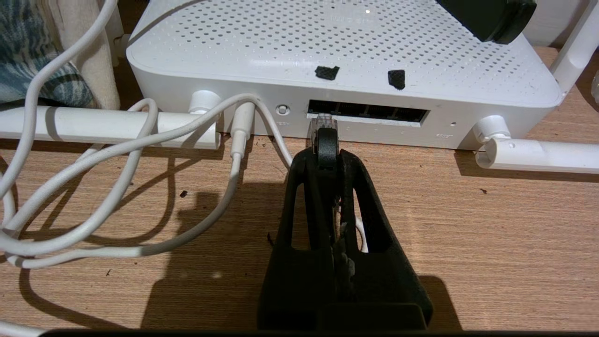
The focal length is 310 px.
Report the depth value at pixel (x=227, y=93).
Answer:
About 13.0 centimetres
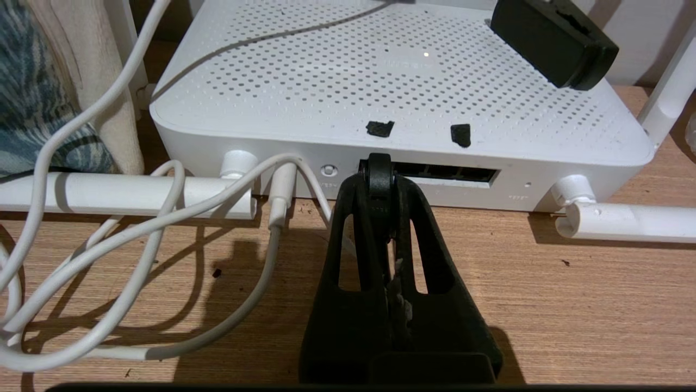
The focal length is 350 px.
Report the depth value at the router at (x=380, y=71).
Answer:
About 15.3 centimetres
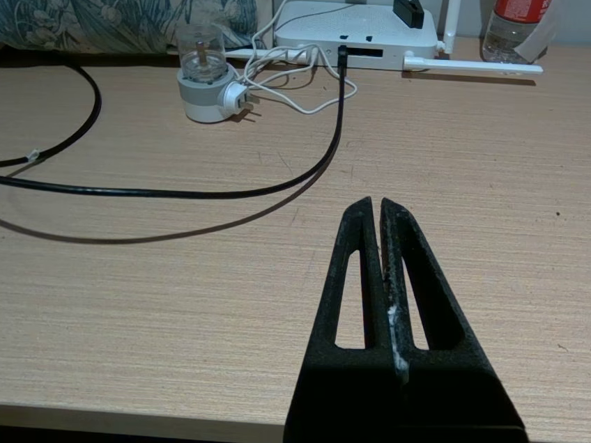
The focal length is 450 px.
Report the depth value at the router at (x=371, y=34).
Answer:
About 56.2 centimetres
